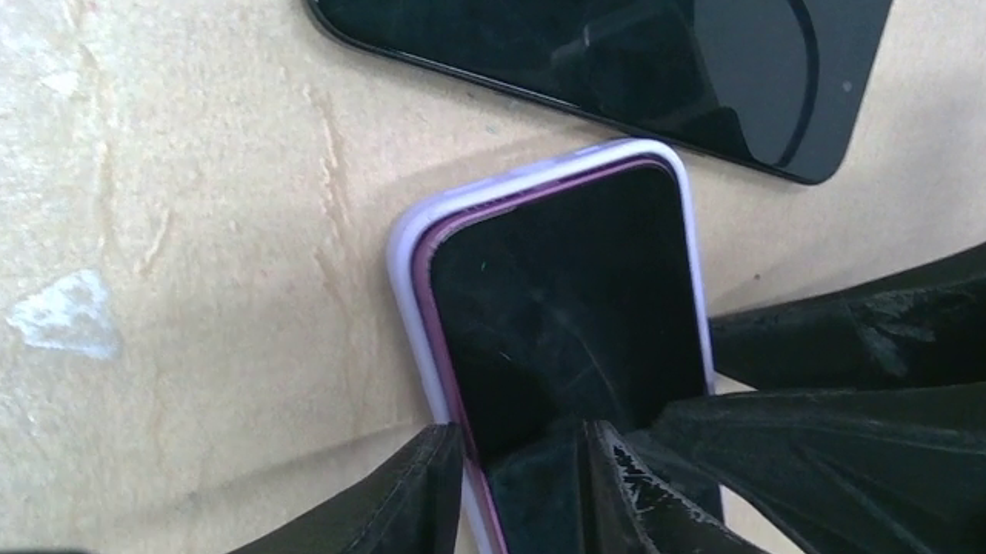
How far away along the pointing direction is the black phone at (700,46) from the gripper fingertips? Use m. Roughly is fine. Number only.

0.07

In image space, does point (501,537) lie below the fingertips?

yes

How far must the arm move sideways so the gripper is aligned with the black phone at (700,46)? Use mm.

43 right

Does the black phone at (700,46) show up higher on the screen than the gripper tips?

yes

